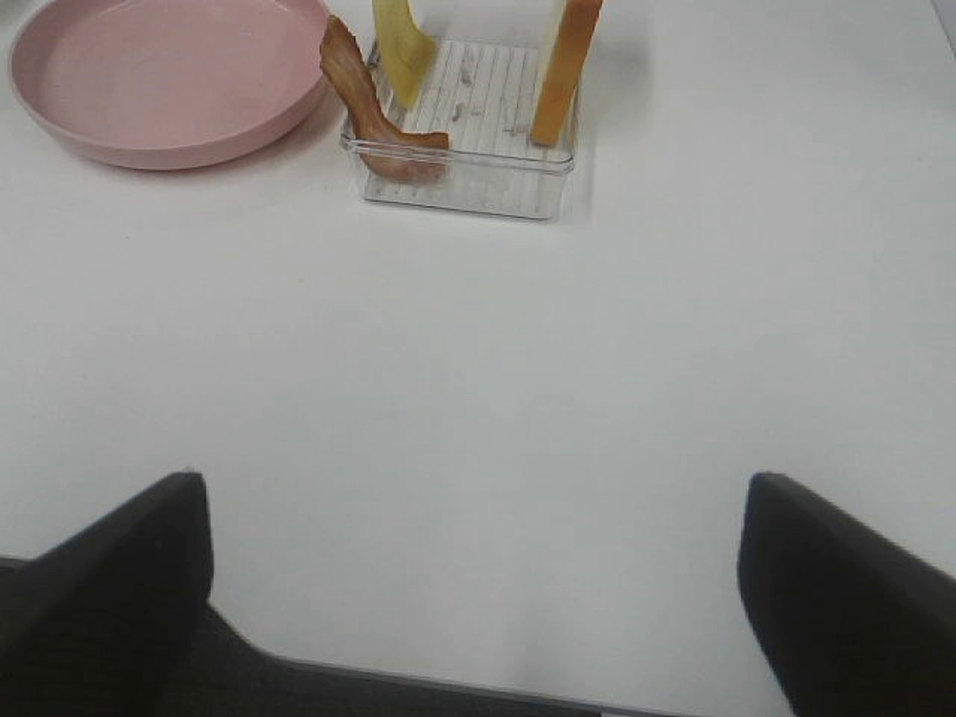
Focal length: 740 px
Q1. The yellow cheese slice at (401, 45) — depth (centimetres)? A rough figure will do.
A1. 49 cm.

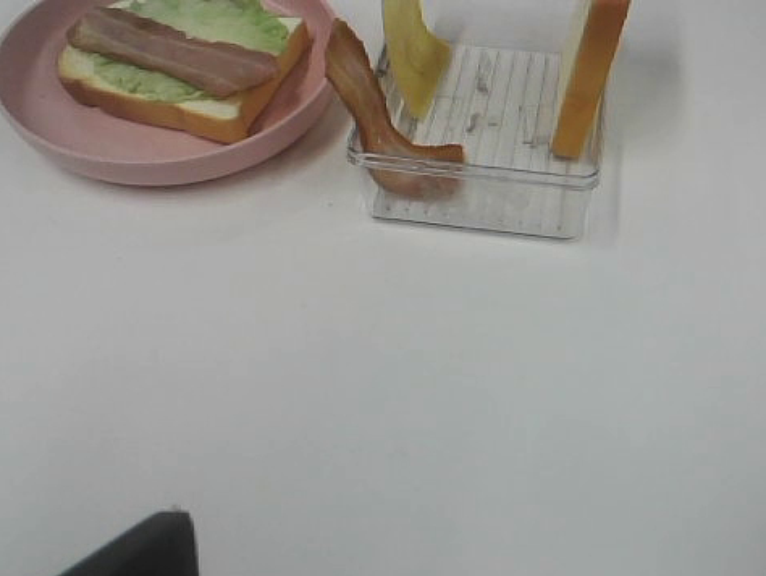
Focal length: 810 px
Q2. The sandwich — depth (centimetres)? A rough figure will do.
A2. 47 cm.

